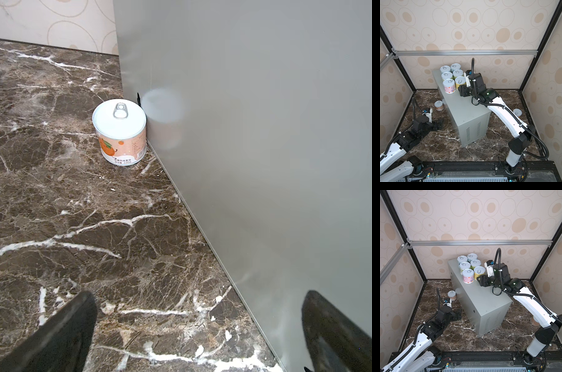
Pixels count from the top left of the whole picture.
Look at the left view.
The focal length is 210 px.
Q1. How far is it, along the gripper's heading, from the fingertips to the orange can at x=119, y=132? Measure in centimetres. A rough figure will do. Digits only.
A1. 24

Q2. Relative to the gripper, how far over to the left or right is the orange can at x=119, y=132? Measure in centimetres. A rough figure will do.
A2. left 11

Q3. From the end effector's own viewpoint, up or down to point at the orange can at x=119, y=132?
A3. up

